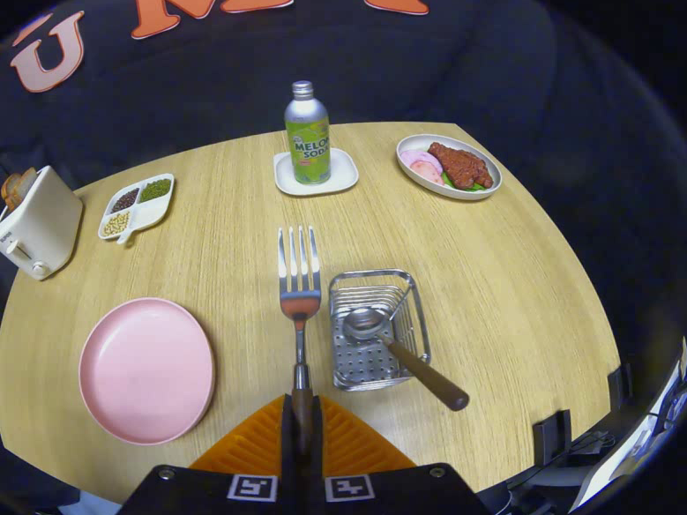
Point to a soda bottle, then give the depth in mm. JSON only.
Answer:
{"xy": [307, 133], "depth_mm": 367}

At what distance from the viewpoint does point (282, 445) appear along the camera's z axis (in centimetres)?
8.4

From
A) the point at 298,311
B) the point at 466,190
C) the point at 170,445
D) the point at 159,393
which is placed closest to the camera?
the point at 298,311

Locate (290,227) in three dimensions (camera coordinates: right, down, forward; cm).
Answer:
(-7.3, -4.8, 40.1)

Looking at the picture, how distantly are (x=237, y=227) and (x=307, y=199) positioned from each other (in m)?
0.12

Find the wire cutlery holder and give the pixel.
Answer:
(359, 365)

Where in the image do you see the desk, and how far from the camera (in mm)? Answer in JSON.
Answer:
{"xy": [508, 307], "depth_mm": 323}

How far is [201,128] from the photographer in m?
0.62

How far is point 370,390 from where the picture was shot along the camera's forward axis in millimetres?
263

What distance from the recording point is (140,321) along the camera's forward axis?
0.30 metres

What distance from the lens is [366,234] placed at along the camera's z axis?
39.6 cm

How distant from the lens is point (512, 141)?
73.6cm

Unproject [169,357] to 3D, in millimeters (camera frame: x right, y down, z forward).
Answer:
(-201, 132, 274)

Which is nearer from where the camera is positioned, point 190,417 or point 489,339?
point 190,417

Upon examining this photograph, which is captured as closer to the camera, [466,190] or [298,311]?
[298,311]

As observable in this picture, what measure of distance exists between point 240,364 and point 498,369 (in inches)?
11.56

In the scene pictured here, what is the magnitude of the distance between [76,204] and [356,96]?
0.73 m

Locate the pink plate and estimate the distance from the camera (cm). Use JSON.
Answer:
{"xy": [147, 370], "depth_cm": 26.1}

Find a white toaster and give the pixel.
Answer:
[36,223]

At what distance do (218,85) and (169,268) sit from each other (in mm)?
518

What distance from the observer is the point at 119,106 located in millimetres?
465

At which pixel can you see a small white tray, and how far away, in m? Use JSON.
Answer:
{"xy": [342, 175], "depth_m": 0.474}

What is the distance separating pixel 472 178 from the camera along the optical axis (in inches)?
17.22
